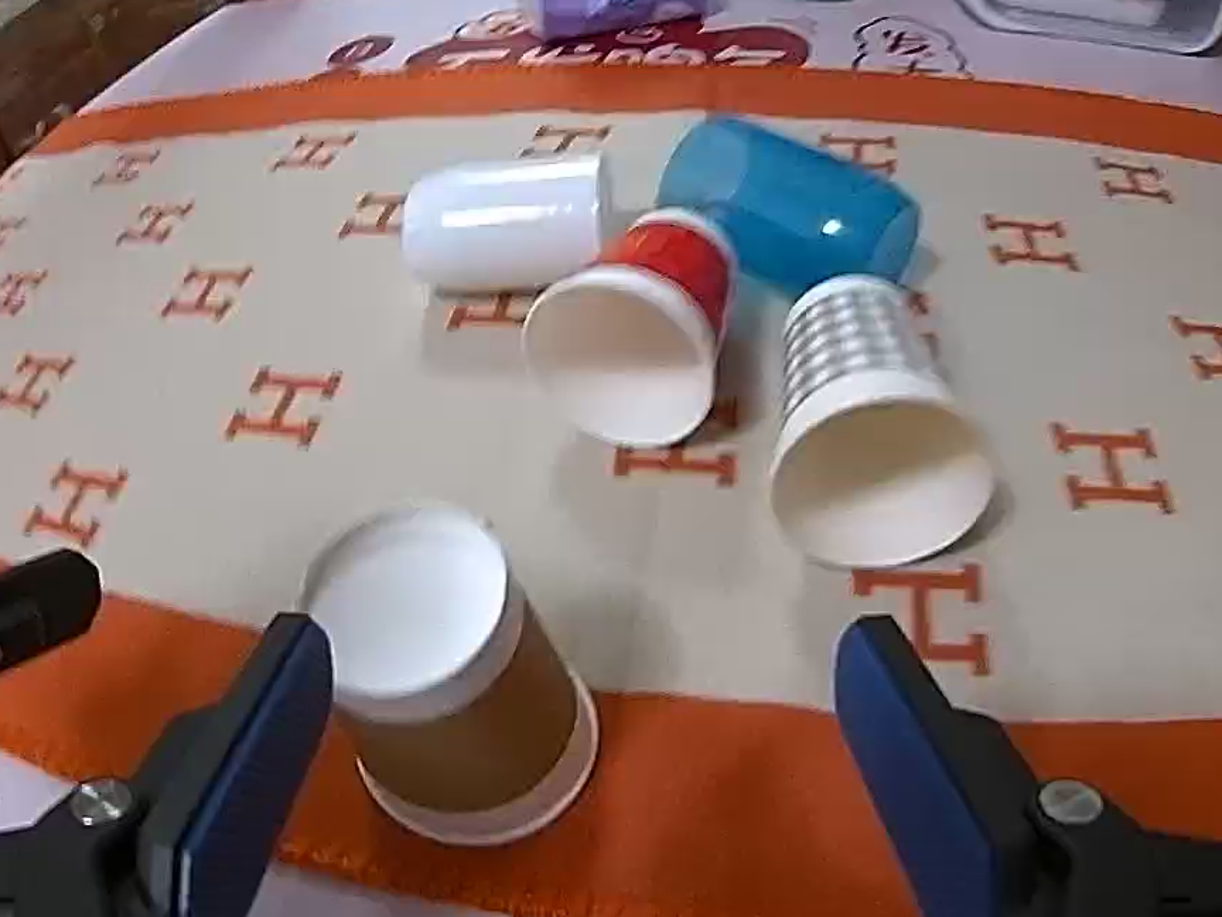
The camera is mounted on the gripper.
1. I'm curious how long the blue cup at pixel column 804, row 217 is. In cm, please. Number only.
11.4
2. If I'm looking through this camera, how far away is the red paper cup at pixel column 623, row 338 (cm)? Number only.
31.1
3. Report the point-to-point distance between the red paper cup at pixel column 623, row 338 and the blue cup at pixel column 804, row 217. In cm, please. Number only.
10.0
